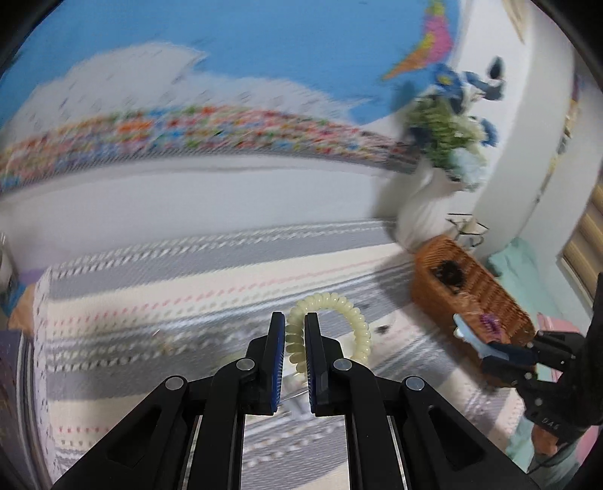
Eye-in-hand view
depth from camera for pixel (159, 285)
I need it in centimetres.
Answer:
23.2 cm
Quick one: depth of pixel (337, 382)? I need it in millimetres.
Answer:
75 mm
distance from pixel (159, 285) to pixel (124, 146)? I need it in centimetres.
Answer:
16.3 cm
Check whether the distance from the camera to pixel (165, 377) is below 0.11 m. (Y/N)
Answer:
N
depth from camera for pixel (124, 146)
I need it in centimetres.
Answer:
17.6 cm
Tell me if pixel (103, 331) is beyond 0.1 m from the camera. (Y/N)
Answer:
Y
